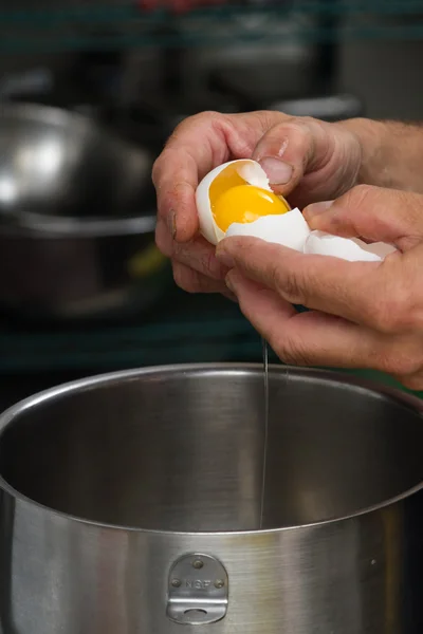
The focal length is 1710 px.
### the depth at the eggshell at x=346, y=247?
70.7 cm

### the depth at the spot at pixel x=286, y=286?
70.4 cm

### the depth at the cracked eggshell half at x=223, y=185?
77.1 cm

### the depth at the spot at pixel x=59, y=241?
114.7 cm

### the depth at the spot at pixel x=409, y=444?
73.0 cm

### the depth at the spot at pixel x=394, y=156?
95.7 cm

